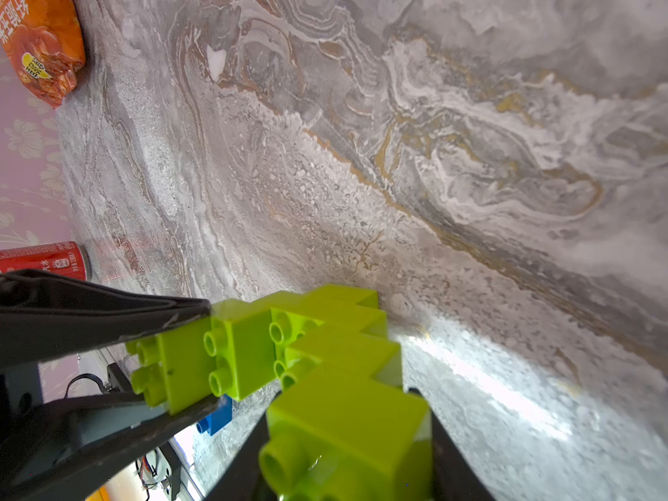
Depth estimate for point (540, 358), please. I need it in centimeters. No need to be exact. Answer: 10 cm
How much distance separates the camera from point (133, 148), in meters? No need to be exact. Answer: 0.27 m
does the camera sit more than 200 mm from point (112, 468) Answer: no
